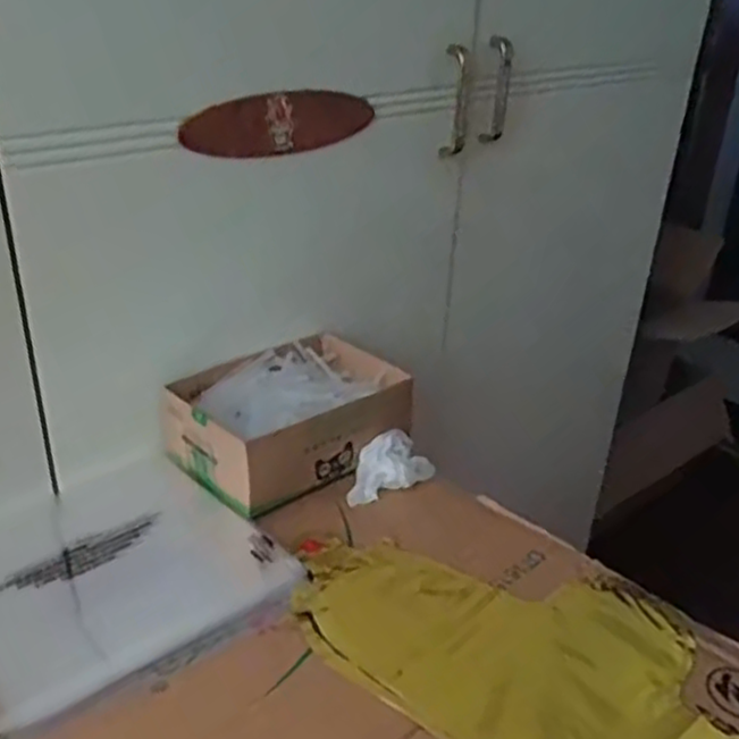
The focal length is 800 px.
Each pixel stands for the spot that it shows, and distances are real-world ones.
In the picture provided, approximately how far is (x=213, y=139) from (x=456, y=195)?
0.31 metres

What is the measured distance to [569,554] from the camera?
60.6 centimetres

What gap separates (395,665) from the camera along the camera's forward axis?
1.639 feet

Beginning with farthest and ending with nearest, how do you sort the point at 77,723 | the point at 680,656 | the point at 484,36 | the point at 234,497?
1. the point at 484,36
2. the point at 234,497
3. the point at 680,656
4. the point at 77,723

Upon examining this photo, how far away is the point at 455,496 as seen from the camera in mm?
662

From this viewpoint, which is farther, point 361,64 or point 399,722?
point 361,64

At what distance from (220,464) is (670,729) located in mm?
365

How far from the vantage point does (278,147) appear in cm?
66.5

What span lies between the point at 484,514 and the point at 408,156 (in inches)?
15.59

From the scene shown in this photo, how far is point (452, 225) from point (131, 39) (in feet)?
1.38

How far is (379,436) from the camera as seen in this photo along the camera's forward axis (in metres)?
0.69

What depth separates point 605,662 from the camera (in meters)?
0.50

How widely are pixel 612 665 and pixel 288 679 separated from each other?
7.96 inches

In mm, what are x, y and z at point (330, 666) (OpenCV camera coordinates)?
(-24, 188, 502)

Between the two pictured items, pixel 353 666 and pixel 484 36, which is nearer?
pixel 353 666

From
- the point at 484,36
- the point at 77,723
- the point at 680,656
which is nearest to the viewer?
the point at 77,723

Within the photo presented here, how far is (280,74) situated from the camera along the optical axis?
0.90 m

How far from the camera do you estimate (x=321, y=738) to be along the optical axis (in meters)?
0.46

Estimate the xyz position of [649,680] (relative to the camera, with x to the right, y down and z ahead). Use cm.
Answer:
(17.5, 19.4, 49.7)

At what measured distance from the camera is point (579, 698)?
47.2cm

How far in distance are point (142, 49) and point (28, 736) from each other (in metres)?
0.73

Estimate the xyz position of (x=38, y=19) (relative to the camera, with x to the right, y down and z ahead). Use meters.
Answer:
(-0.368, -0.388, 0.884)

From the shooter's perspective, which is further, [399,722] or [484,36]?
[484,36]
